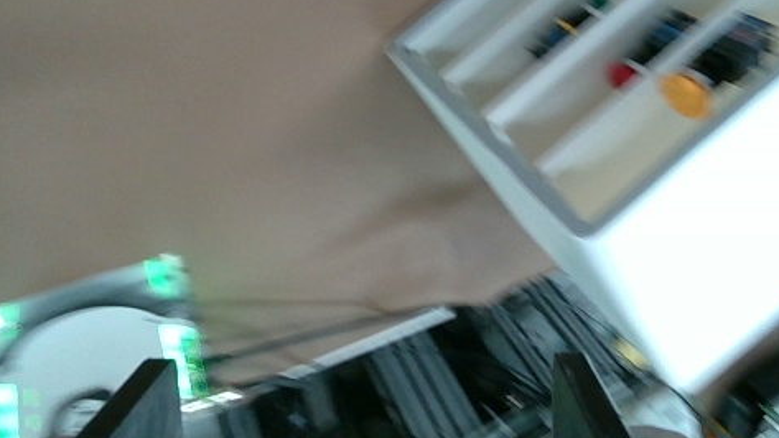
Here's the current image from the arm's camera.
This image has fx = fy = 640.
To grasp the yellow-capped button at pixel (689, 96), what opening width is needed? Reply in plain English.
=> Edge to edge, the yellow-capped button at pixel (689, 96) spans 3.1 centimeters.
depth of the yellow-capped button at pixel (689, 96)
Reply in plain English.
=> The camera sees the yellow-capped button at pixel (689, 96) at a depth of 43.2 centimeters.
